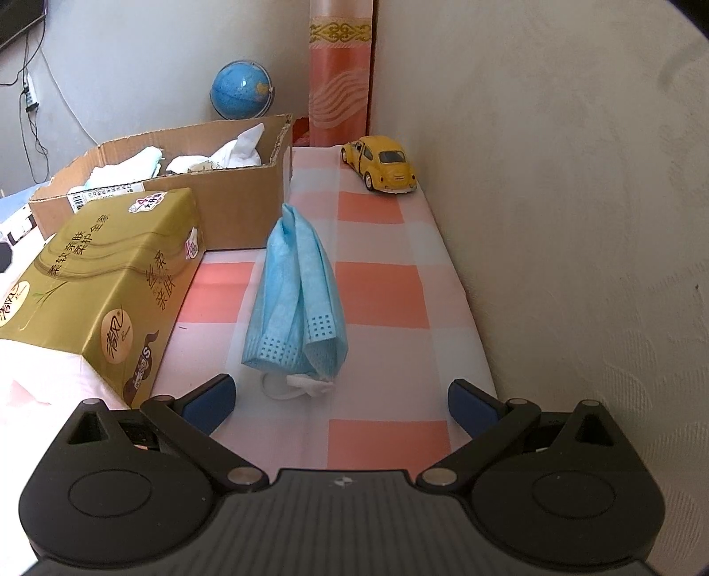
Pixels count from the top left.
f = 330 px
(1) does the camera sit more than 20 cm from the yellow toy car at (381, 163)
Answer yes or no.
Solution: Yes.
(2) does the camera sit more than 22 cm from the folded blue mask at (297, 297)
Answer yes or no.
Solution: No.
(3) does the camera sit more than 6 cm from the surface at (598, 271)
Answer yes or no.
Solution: Yes.
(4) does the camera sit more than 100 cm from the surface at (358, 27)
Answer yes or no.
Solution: No.
